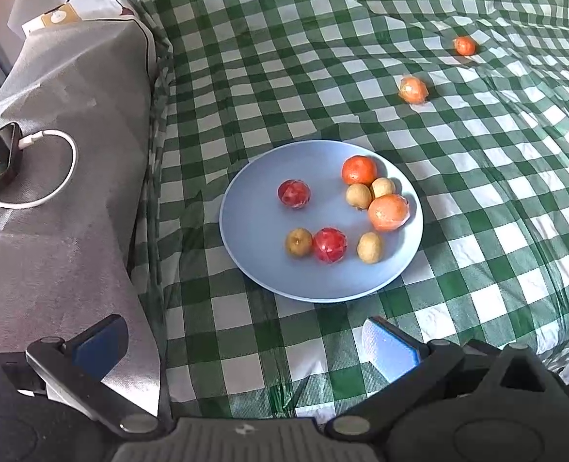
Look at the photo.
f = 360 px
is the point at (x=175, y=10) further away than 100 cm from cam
No.

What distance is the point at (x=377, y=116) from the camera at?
45.6 cm.

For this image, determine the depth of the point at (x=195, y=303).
31.6 cm.

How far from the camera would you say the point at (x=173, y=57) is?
55.5 cm.

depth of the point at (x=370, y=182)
36.7 cm.

